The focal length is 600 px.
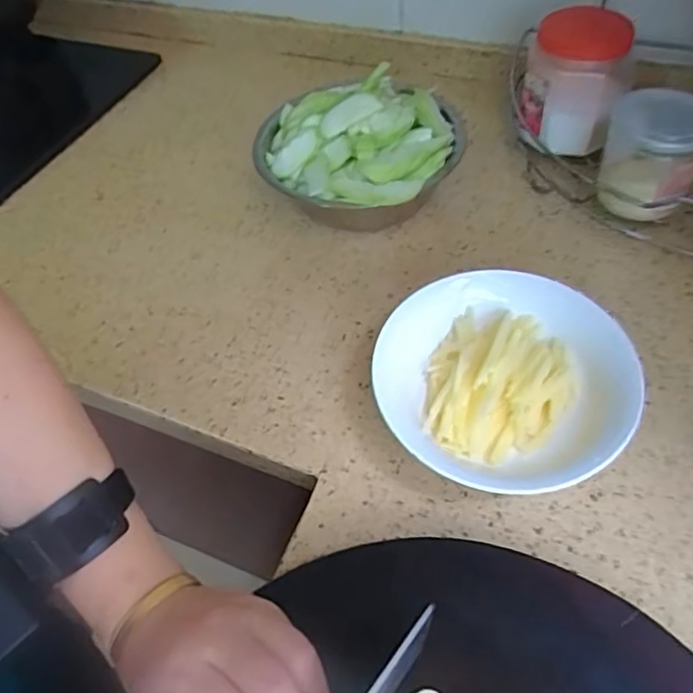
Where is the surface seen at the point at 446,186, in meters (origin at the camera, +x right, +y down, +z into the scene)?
(0.108, -0.174, 0.638)

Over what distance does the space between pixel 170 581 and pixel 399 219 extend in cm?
40.3

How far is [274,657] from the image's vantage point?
0.278 metres

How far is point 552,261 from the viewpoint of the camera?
1.855 ft

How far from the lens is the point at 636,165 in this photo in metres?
0.567

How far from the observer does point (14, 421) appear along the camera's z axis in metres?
0.310

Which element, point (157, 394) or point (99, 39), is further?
point (99, 39)

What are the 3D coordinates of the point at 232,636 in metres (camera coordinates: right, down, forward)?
(-0.053, 0.135, 0.287)

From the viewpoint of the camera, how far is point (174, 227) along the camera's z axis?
0.643 meters

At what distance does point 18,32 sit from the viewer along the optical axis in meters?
0.800

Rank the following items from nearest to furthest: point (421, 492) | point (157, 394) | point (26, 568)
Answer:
point (26, 568)
point (421, 492)
point (157, 394)

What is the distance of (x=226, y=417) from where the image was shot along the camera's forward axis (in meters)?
0.491

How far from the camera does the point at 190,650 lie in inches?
11.08

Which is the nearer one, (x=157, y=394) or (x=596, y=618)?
(x=596, y=618)

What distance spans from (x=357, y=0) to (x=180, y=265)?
21.49 inches

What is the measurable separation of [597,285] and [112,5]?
32.63 inches

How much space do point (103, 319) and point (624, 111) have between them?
0.534m

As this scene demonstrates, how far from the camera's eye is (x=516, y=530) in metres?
0.415

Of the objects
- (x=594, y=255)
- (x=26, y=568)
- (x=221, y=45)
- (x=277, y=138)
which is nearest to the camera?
(x=26, y=568)

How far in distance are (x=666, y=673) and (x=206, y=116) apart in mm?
744

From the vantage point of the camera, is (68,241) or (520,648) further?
(68,241)

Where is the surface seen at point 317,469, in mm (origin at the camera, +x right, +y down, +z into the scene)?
(-22, 92, 456)

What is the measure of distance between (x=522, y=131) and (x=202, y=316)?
1.266ft
